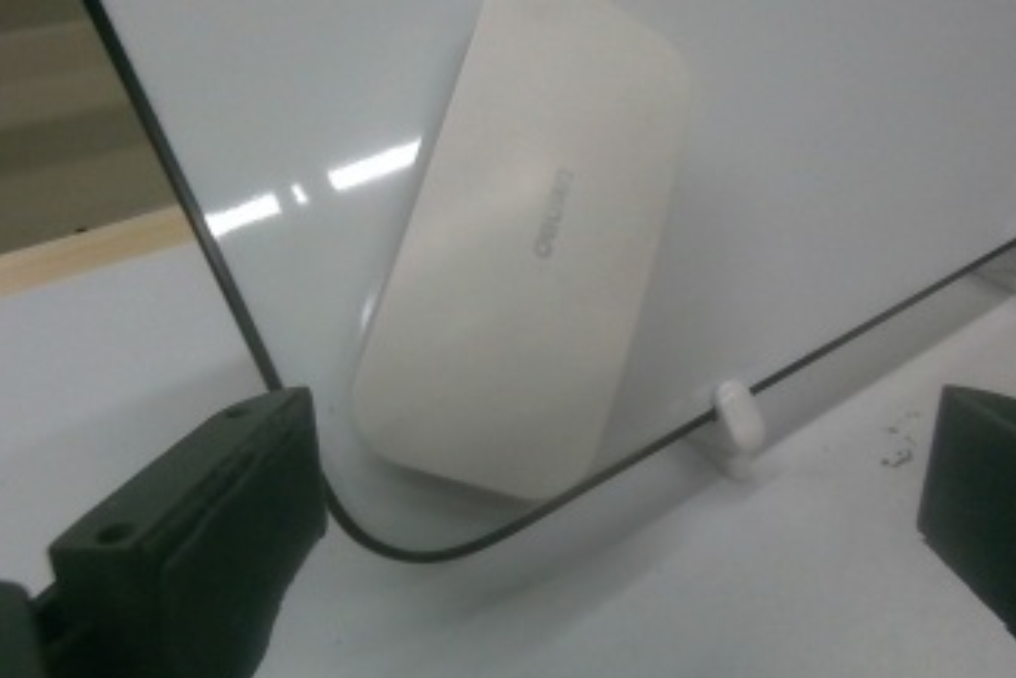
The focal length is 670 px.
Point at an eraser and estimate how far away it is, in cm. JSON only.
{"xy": [531, 261], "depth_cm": 17.0}
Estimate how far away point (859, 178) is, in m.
0.23
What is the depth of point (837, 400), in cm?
24.5
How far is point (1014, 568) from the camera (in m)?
0.08
